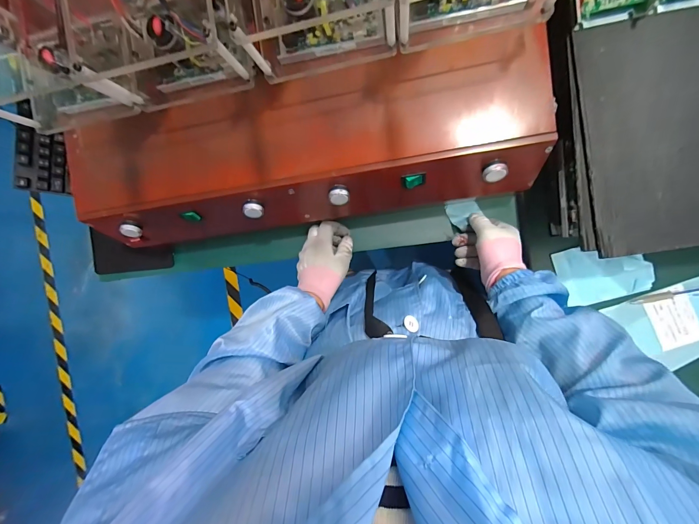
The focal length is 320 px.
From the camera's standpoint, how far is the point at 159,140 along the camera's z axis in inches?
17.18

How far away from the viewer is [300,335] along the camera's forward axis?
0.42 meters

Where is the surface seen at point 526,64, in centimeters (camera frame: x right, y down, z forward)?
(20.0, -22.3, 35.8)

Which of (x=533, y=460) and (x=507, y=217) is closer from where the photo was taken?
(x=533, y=460)

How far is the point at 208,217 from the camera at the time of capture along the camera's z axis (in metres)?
0.47

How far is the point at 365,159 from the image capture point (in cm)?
39.6

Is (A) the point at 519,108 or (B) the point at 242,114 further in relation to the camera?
(B) the point at 242,114

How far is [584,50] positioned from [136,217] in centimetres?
62.6

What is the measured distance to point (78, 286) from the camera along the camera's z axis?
1.56 metres

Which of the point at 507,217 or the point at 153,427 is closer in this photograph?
the point at 153,427

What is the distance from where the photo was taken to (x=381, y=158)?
392 millimetres

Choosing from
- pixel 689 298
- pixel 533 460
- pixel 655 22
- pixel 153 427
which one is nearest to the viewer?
pixel 533 460

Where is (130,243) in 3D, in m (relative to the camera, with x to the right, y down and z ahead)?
(-0.367, -0.030, 0.532)

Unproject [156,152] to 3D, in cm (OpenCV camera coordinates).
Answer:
(-26.5, -15.1, 43.7)

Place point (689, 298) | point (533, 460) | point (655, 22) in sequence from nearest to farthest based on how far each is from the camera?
point (533, 460) < point (655, 22) < point (689, 298)

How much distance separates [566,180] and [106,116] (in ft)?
2.06

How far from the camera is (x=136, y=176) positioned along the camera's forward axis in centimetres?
44.8

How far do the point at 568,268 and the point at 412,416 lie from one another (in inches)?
17.93

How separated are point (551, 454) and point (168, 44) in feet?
1.69

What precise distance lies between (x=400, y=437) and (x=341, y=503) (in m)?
0.05

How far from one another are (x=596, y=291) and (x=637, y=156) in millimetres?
220

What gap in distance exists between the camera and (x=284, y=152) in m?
0.41

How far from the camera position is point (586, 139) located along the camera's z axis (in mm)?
373
